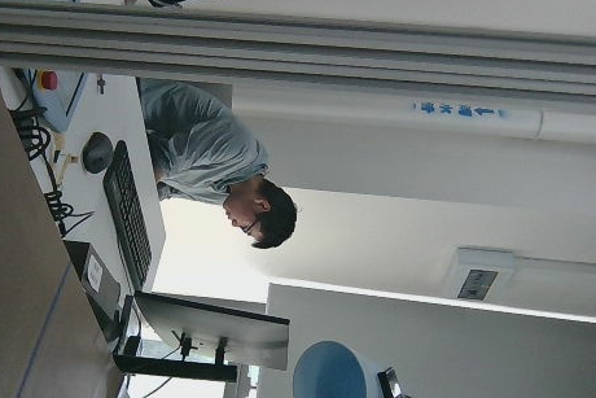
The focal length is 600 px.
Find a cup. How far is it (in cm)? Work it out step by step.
Location: (336, 388)
Edges: (292, 394), (380, 383)
Apparent size = sqrt((380 - 292)^2 + (394 - 383)^2) = 89 px
Actual size ≈ 8.5 cm
Distance = focal length * actual size / apparent size = 600 * 8.5 / 89 = 57.3 cm
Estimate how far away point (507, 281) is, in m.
2.71
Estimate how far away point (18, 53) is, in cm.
61.0
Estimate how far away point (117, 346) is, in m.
1.43
